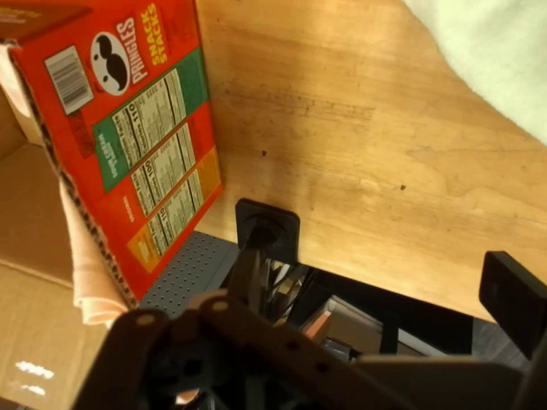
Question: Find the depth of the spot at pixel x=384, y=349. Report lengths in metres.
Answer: 1.104

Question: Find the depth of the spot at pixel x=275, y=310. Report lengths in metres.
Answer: 2.026

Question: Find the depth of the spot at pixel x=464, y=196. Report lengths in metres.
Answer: 0.365

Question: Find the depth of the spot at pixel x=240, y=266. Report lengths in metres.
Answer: 0.142

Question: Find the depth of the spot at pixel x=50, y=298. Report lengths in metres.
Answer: 0.387

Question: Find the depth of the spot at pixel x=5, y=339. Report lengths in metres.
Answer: 0.388

